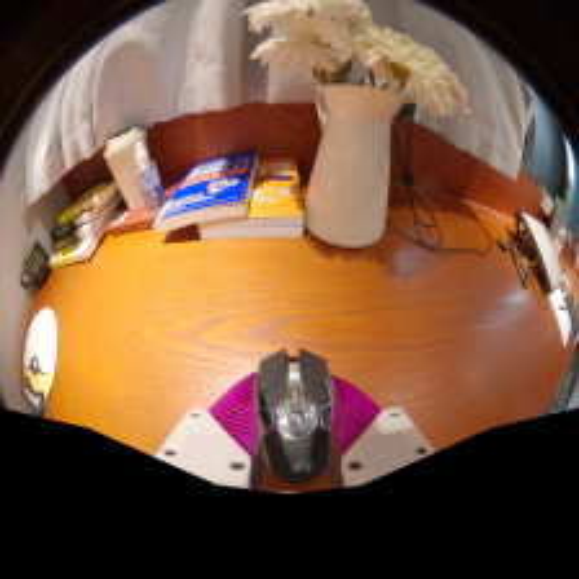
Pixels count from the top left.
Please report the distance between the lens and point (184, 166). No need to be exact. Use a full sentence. From the lens, point (184, 166) is about 0.41 m away.
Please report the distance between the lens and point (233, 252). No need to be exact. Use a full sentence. From the lens, point (233, 252) is about 0.30 m away.
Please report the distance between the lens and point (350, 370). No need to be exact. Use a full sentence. From the lens, point (350, 370) is about 0.21 m away.
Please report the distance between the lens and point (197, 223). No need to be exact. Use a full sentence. From the lens, point (197, 223) is about 0.29 m away.
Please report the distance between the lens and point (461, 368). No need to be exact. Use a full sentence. From the lens, point (461, 368) is about 0.20 m away.
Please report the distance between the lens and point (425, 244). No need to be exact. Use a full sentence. From the lens, point (425, 244) is about 0.32 m away.
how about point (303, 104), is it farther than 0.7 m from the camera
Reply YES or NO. NO
